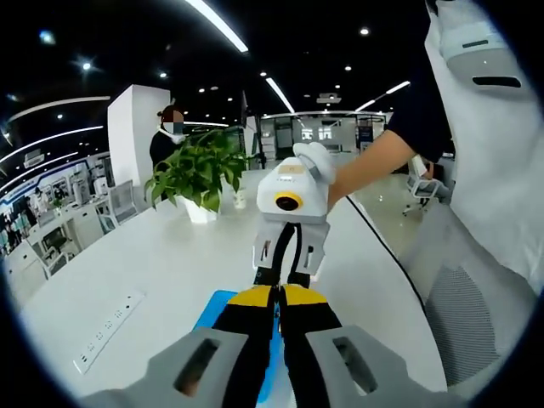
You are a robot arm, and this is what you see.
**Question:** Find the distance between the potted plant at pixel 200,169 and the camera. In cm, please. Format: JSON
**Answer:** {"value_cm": 53}

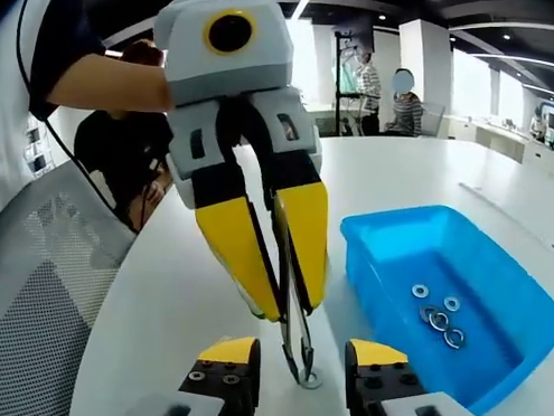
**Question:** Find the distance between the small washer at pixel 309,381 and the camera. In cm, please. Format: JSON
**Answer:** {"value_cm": 12}

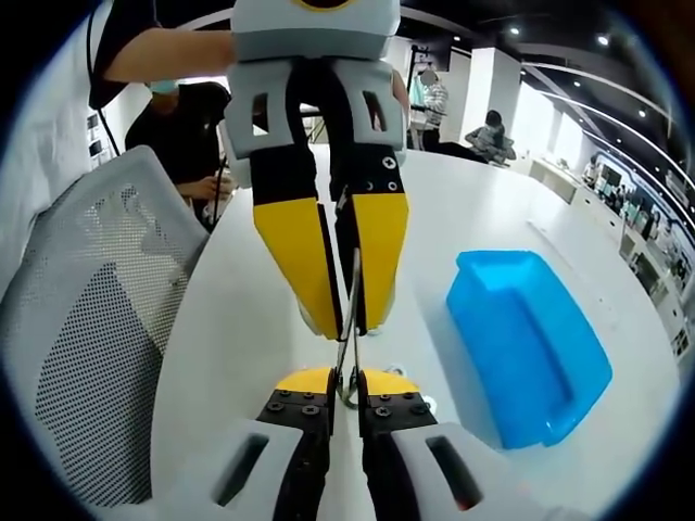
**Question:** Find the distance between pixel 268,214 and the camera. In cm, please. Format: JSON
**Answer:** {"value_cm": 7}

